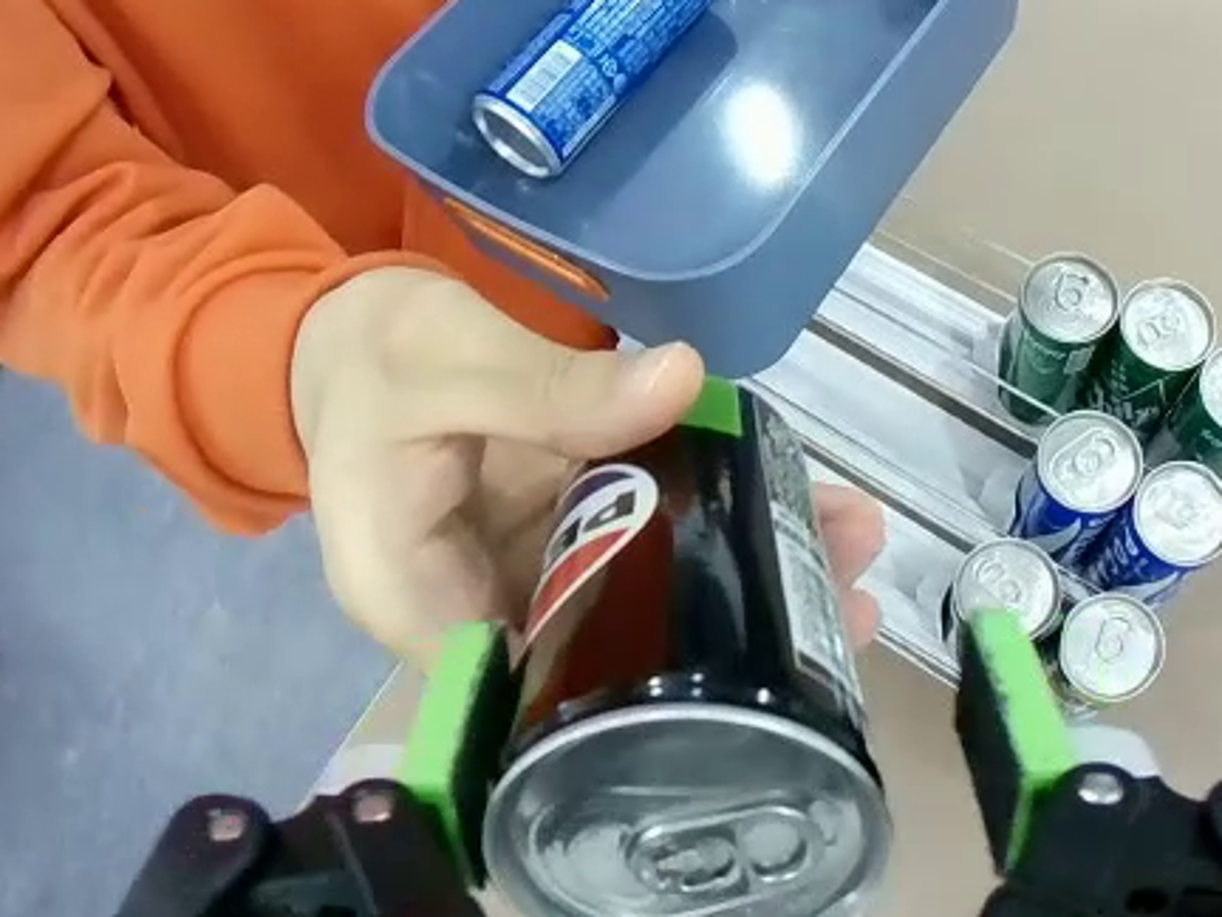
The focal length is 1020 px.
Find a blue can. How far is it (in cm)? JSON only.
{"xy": [561, 86], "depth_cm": 43.6}
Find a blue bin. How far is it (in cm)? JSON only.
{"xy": [708, 219], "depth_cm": 45.6}
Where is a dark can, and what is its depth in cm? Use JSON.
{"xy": [1161, 341], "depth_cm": 48.6}
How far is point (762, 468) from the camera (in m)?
0.167
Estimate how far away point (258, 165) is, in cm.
46.5
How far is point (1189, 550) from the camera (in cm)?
44.2
